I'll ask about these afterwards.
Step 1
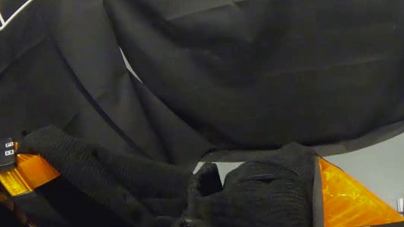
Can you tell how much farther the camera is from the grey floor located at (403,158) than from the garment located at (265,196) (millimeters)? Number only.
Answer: 720
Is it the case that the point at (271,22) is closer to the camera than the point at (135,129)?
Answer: Yes.
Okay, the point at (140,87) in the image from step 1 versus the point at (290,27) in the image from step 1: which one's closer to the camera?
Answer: point at (290,27) in the image from step 1
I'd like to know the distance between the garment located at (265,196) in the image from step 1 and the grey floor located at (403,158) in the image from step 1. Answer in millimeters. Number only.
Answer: 1135
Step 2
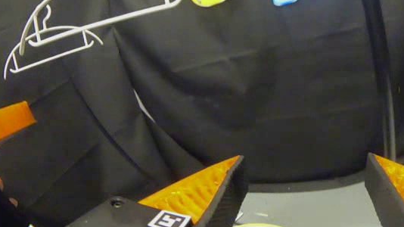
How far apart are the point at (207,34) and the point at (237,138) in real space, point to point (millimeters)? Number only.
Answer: 568
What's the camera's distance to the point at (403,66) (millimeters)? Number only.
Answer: 671
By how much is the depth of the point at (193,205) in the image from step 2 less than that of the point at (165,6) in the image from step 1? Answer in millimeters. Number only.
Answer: 806
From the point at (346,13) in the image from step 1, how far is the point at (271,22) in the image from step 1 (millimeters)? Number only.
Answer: 288
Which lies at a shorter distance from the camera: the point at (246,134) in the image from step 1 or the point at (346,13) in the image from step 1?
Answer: point at (346,13) in the image from step 1
